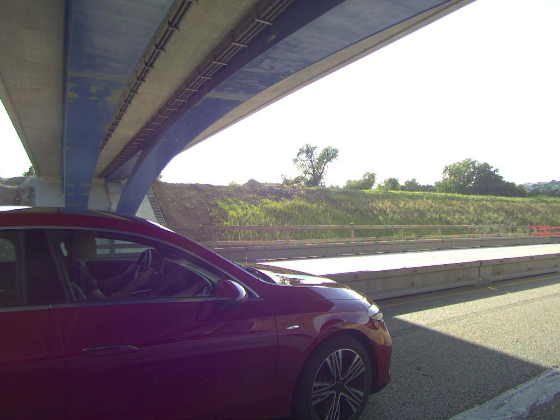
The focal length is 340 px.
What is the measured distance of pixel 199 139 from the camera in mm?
27392

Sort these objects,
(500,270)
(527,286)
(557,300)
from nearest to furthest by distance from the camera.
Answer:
(557,300) < (527,286) < (500,270)

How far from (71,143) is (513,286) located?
22646 mm

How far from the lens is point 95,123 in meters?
17.9

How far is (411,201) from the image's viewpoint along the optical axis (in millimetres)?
74782

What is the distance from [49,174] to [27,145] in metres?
17.9

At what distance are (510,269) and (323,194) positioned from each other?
55.4 m

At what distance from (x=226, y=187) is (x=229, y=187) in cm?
34

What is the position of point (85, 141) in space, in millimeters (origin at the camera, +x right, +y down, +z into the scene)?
(-11915, -4051, 20558)

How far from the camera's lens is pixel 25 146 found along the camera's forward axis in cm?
2653

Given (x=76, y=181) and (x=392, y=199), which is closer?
(x=76, y=181)

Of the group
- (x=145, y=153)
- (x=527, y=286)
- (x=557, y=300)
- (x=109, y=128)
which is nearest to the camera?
(x=557, y=300)

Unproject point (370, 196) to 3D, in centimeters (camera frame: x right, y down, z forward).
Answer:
(1799, -252, 6975)

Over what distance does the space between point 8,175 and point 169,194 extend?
2011cm

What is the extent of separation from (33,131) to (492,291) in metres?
26.6

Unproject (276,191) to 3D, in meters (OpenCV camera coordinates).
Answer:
(-0.68, -2.97, 58.73)

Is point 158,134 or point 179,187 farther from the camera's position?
point 179,187

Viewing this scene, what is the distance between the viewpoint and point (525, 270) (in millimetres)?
8993

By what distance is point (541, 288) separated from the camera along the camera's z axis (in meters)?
7.20

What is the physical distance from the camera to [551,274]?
8.88 meters

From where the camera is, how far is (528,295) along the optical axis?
259 inches

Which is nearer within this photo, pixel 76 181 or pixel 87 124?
pixel 87 124

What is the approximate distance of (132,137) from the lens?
79.3 ft
